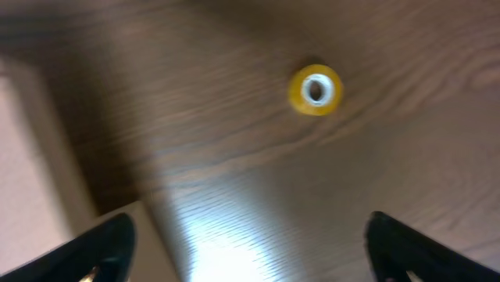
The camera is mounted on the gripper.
fingertip-to-yellow tape roll @ 313,105 distance: 0.22 m.
